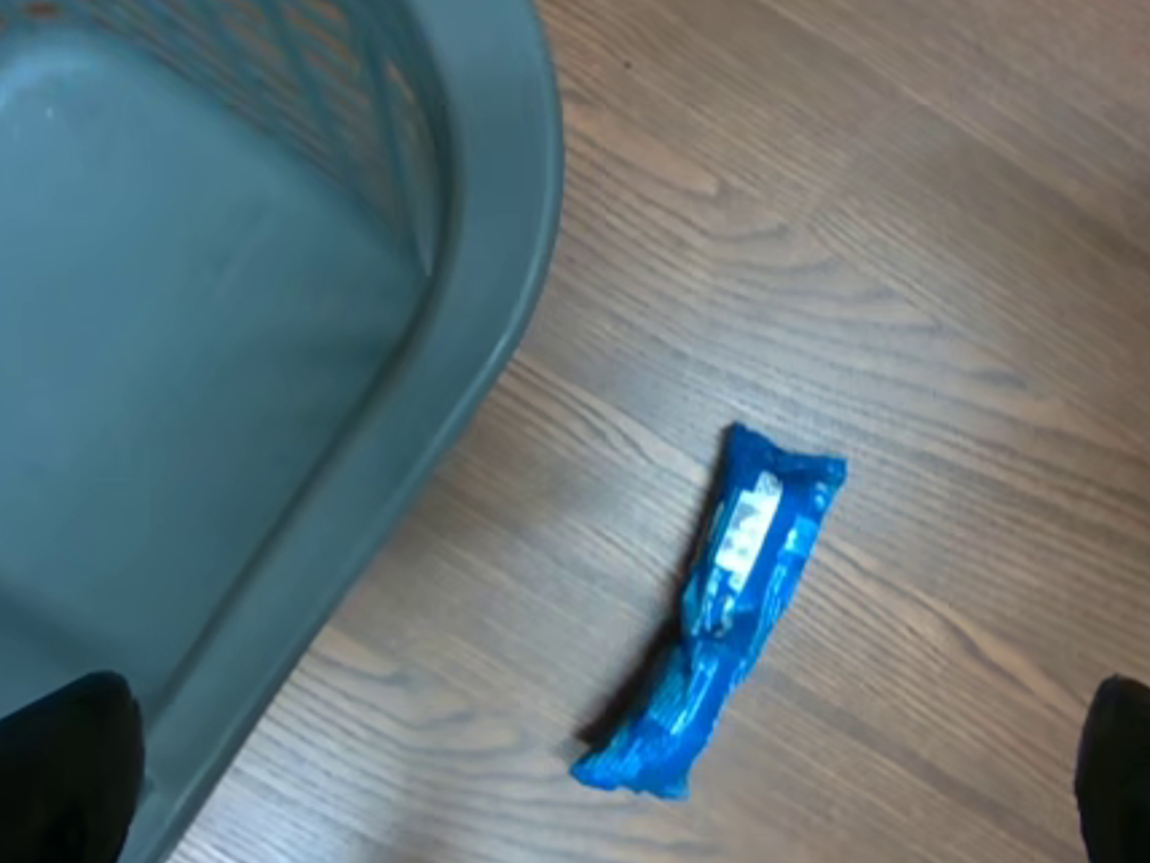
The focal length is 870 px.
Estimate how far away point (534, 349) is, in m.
0.426
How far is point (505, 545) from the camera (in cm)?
42.7
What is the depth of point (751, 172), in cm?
43.3
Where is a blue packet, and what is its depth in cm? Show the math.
Pixel: (781, 483)
Endpoints: (632, 789), (789, 454)
Span in the image = √((789 - 632)² + (789 - 454)²) = 370 px
Real span ≈ 17.9 cm
Depth = focal length × real span / span in the image = 870 × 17.9 / 370 = 42.1 cm
